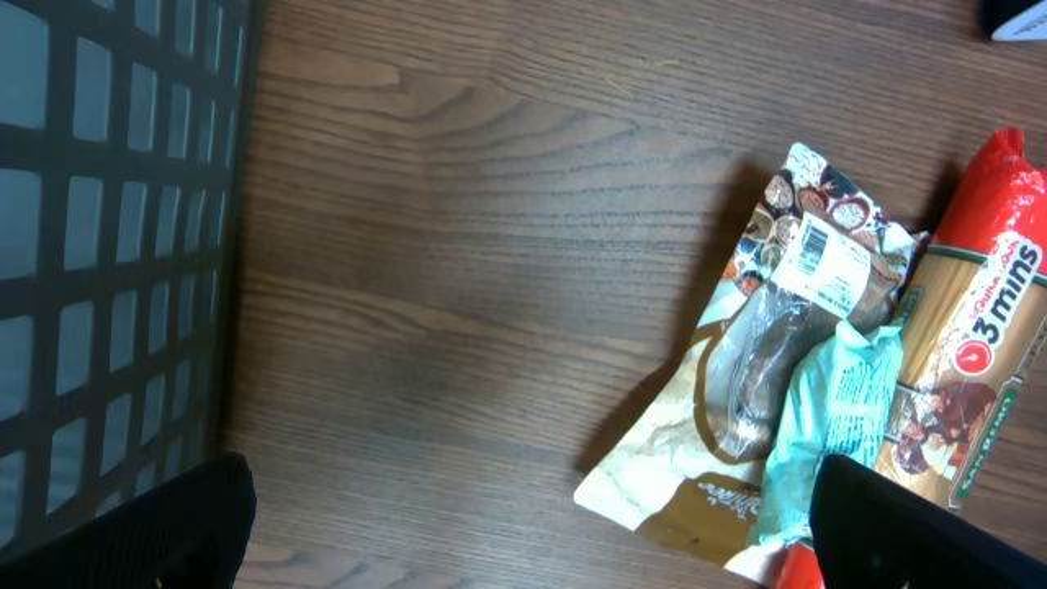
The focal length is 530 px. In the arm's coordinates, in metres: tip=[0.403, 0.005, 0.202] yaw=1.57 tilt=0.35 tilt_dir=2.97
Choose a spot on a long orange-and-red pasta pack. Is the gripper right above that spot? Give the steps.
Long orange-and-red pasta pack: at (982, 354)
Going straight down, the gripper lands at: (502, 314)
Gap right in the image ≈ 0.246 m
Gap up in the image ≈ -0.014 m
Image right, in the arm's axes = (cos(yaw), sin(yaw)) = (cos(1.57), sin(1.57)) = (0.001, 1.000)
Image up, in the arm's axes = (-sin(yaw), cos(yaw)) = (-1.000, 0.001)
Move = gap right × image right + gap up × image up = 0.246 × (0.001, 1.000) + (-0.014) × (-1.000, 0.001) = (0.014, 0.246) m
Goal = tip + move = (0.403, 0.005) + (0.014, 0.246) = (0.417, 0.251) m
Length of the move = √(0.014² + 0.246²) = 0.246 m
Lined up (within 0.02 m)? 0.246 ≥ 0.02, so no
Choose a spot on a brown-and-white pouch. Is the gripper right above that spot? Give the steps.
Brown-and-white pouch: at (718, 434)
Going straight down, the gripper lands at: (502, 314)
Gap right in the image ≈ 0.114 m
Gap up in the image ≈ -0.059 m
Image right, in the arm's axes = (cos(yaw), sin(yaw)) = (cos(1.57), sin(1.57)) = (0.001, 1.000)
Image up, in the arm's axes = (-sin(yaw), cos(yaw)) = (-1.000, 0.001)
Move = gap right × image right + gap up × image up = 0.114 × (0.001, 1.000) + (-0.059) × (-1.000, 0.001) = (0.059, 0.114) m
Goal = tip + move = (0.403, 0.005) + (0.059, 0.114) = (0.462, 0.119) m
Length of the move = √(0.059² + 0.114²) = 0.128 m
Lined up (within 0.02 m)? 0.128 ≥ 0.02, so no
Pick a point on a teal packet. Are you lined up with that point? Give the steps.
Teal packet: at (838, 401)
Going straight down, the gripper lands at: (502, 314)
Gap right in the image ≈ 0.165 m
Gap up in the image ≈ -0.036 m
Image right, in the arm's axes = (cos(yaw), sin(yaw)) = (cos(1.57), sin(1.57)) = (0.001, 1.000)
Image up, in the arm's axes = (-sin(yaw), cos(yaw)) = (-1.000, 0.001)
Move = gap right × image right + gap up × image up = 0.165 × (0.001, 1.000) + (-0.036) × (-1.000, 0.001) = (0.036, 0.165) m
Goal = tip + move = (0.403, 0.005) + (0.036, 0.165) = (0.439, 0.170) m
Length of the move = √(0.036² + 0.165²) = 0.169 m
Lined up (within 0.02 m)? 0.169 ≥ 0.02, so no
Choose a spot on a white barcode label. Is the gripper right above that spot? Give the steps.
White barcode label: at (826, 260)
Going straight down, the gripper lands at: (502, 314)
Gap right in the image ≈ 0.163 m
Gap up in the image ≈ 0.033 m
Image right, in the arm's axes = (cos(yaw), sin(yaw)) = (cos(1.57), sin(1.57)) = (0.001, 1.000)
Image up, in the arm's axes = (-sin(yaw), cos(yaw)) = (-1.000, 0.001)
Move = gap right × image right + gap up × image up = 0.163 × (0.001, 1.000) + 0.033 × (-1.000, 0.001) = (-0.033, 0.163) m
Goal = tip + move = (0.403, 0.005) + (-0.033, 0.163) = (0.370, 0.168) m
Length of the move = √((-0.033)² + 0.163²) = 0.166 m
Lined up (within 0.02 m)? 0.166 ≥ 0.02, so no
